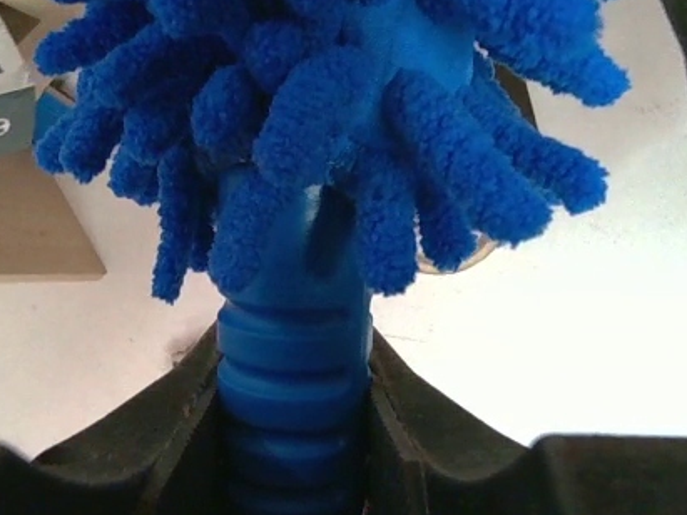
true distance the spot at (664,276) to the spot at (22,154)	48.4 centimeters.
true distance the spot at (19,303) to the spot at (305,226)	53.5 centimeters.
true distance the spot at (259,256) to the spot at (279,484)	3.6 centimeters.
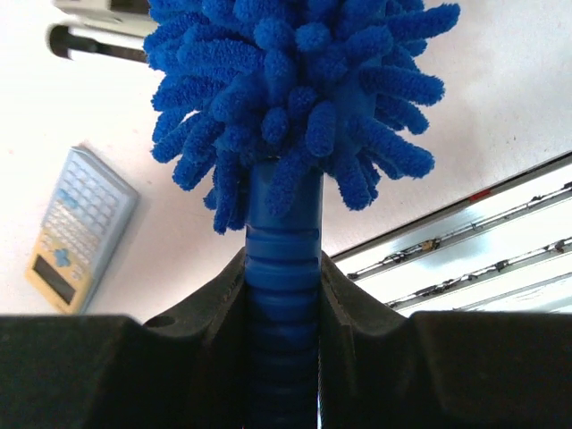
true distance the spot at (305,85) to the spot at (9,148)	40.5 centimeters.
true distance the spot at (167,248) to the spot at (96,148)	11.6 centimeters.
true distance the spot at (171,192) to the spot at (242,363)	22.6 centimeters.
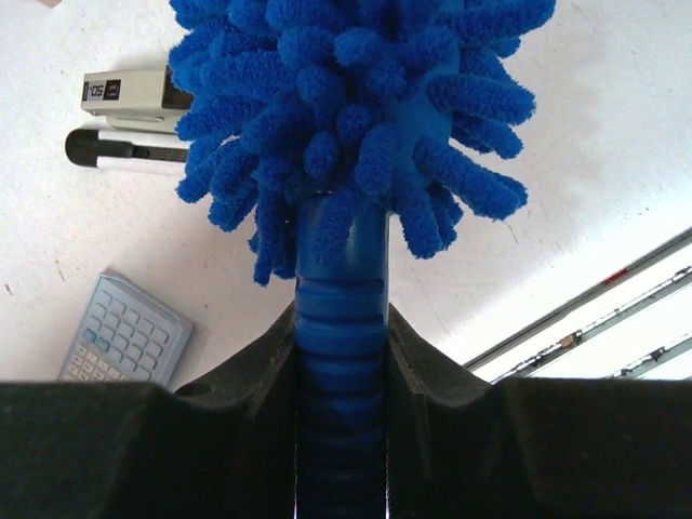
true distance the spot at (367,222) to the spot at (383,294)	2.0 centimeters.
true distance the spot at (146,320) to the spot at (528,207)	25.8 centimeters.
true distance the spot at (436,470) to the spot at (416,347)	4.0 centimeters.
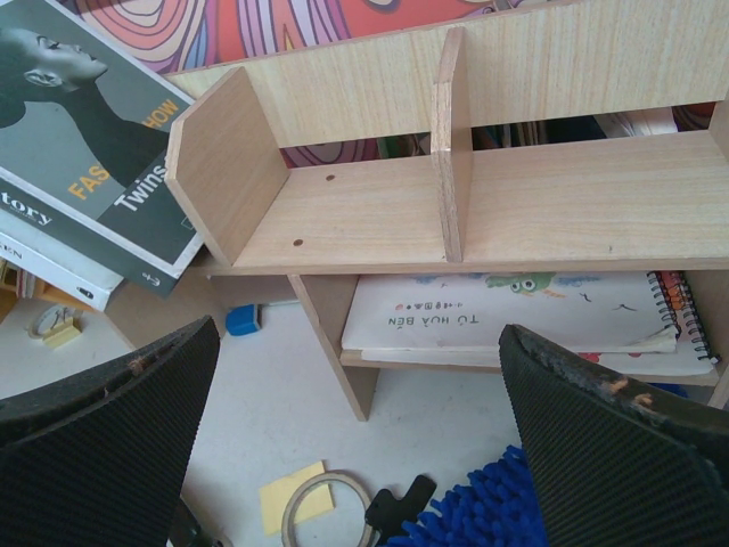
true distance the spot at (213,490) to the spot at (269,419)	9.7 centimeters.
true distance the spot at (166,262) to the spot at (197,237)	3.3 centimeters.
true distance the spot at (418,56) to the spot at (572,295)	24.4 centimeters.
